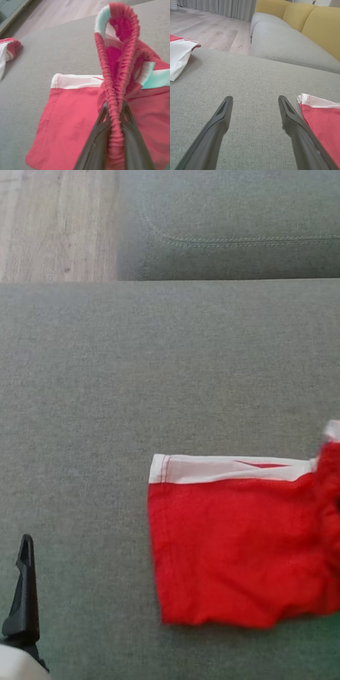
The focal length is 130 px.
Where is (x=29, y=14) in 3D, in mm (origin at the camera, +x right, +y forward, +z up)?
(-853, 2353, 1115)

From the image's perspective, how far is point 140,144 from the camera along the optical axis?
5.7 centimetres

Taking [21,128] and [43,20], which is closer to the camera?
[21,128]

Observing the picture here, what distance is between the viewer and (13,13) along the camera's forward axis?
2091mm

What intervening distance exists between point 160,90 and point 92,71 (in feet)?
0.49

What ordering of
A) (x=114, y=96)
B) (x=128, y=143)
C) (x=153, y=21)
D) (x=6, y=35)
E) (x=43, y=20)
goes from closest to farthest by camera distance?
(x=128, y=143), (x=114, y=96), (x=153, y=21), (x=43, y=20), (x=6, y=35)

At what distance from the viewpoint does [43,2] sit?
93.82 inches

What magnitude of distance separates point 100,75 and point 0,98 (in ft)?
0.99

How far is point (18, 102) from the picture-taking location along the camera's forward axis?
0.34 m

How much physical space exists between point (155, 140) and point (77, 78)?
0.569 ft

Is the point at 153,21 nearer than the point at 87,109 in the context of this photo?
No

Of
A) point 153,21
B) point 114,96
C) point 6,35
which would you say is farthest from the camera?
point 6,35

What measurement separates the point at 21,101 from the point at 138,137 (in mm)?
319

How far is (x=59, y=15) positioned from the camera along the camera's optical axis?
168.8cm

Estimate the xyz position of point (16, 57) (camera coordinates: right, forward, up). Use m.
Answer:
(-0.224, 0.498, 0.091)

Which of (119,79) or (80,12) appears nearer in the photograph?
(119,79)

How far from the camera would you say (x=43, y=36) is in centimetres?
48.8

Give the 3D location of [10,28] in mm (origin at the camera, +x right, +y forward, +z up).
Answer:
(-1155, 2390, 884)

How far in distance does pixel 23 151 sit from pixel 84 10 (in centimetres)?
148.7

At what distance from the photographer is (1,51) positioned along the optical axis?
17.76 inches

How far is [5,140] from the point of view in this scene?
303mm

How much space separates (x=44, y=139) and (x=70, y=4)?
186.2 centimetres

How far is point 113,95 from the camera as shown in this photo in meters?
0.09
